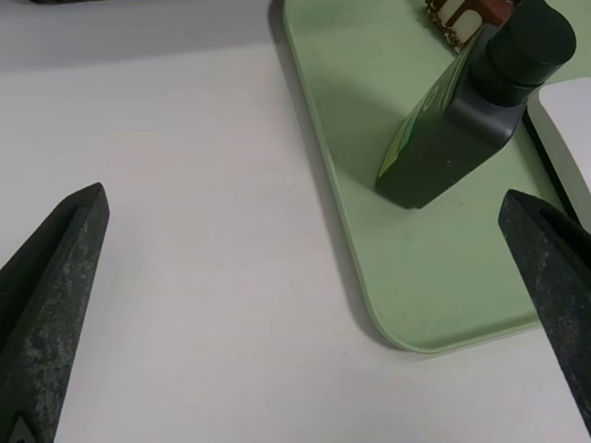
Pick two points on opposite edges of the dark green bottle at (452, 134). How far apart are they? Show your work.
Actual size ~ 13.7 cm
Edge pixels: (397, 203), (553, 10)
Size in pixels = sqrt((553 - 397)**2 + (203 - 10)**2) = 248 px
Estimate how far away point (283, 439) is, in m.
0.285
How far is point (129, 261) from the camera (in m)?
0.302
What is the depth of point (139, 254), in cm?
30.4
